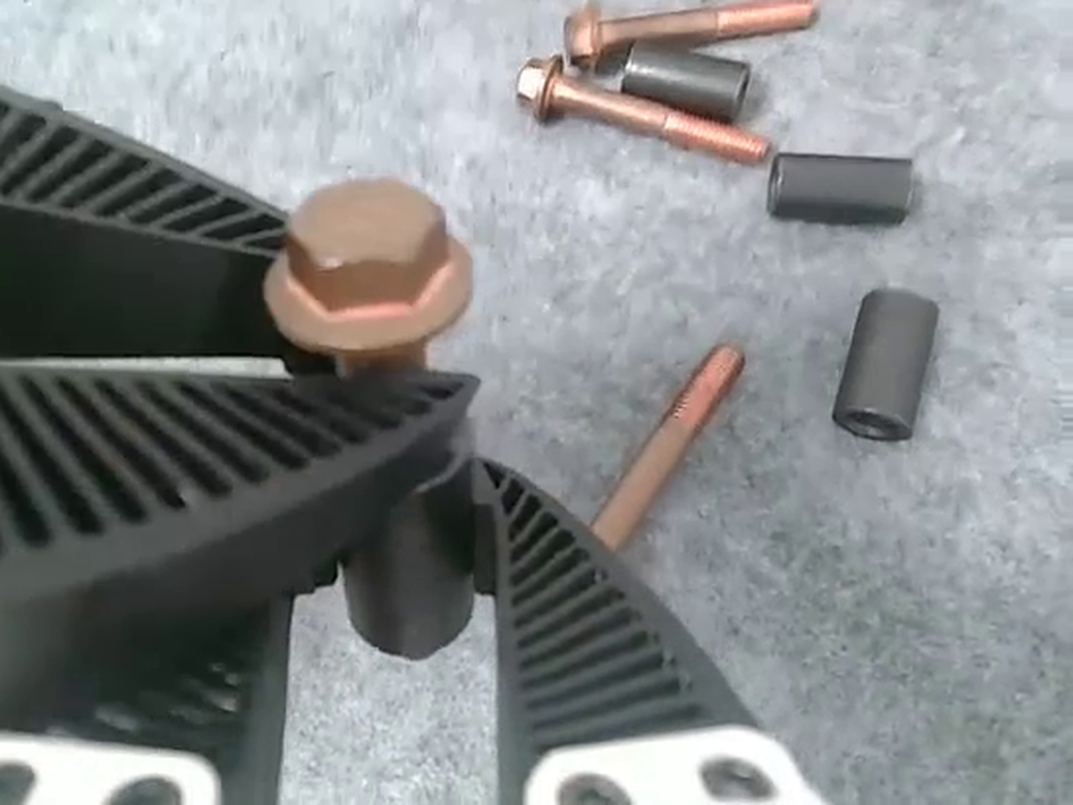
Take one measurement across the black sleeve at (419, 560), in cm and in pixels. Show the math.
Actual size ≈ 1.8 cm
Opposite edges: (348, 560), (476, 560)
Size in the image = 476 - 348 = 128 px
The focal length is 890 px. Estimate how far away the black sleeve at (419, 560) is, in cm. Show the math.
Depth = focal length × actual size / size in the image = 890 × 1.8 / 128 = 12.5 cm
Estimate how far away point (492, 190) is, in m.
0.27
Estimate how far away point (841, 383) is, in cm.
21.8
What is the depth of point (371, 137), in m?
0.29
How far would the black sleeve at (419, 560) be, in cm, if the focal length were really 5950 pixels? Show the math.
Depth = focal length × actual size / size in the image = 5950 × 1.8 / 128 = 83.7 cm
